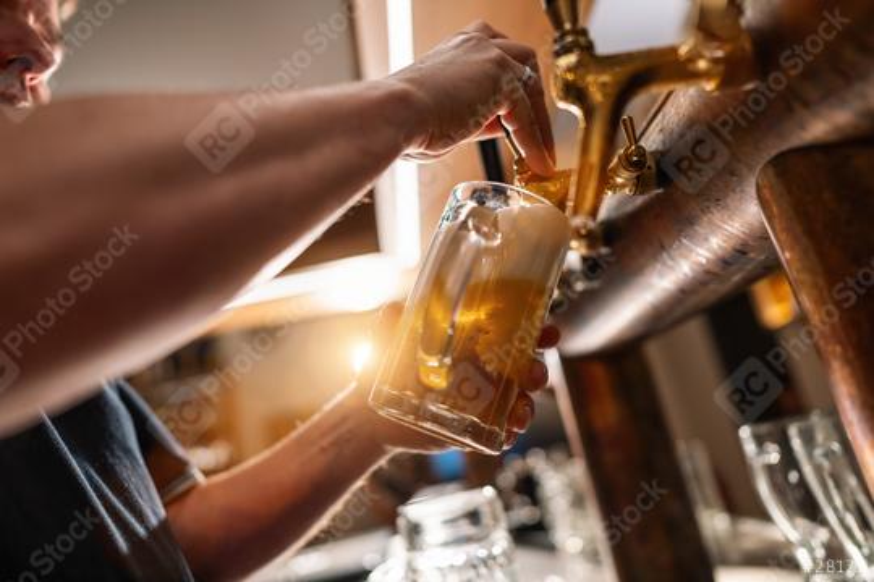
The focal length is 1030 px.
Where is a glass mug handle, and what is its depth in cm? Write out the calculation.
Pixel: (453, 293)
Opposite edges: (424, 383), (479, 206)
Apparent span = √((479 - 424)² + (383 - 206)²) = 185 px
Actual span ≈ 10.6 cm
Depth = focal length · actual span / apparent span = 1030 · 10.6 / 185 = 59.0 cm
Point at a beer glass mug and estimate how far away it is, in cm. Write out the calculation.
Pixel: (475, 316)
Opposite edges: (429, 432), (520, 189)
Apparent span = √((520 - 429)² + (432 - 189)²) = 259 px
Actual span ≈ 14.9 cm
Depth = focal length · actual span / apparent span = 1030 · 14.9 / 259 = 59.3 cm
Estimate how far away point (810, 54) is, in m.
0.48
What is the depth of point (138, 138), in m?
0.46
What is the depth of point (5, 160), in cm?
44.0
